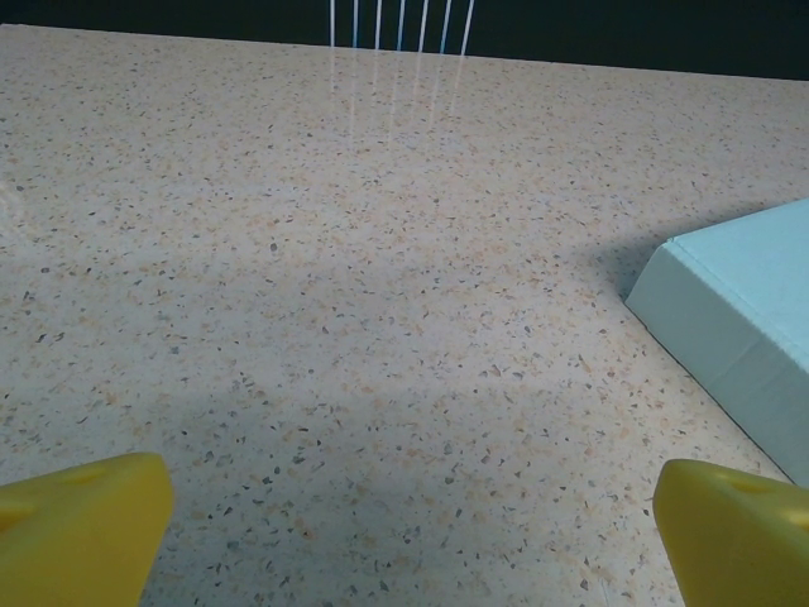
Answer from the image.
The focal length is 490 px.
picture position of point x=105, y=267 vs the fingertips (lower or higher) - higher
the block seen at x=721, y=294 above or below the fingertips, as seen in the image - above
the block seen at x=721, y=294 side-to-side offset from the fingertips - 12.2 cm right
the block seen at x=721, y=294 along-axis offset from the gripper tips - 10.9 cm
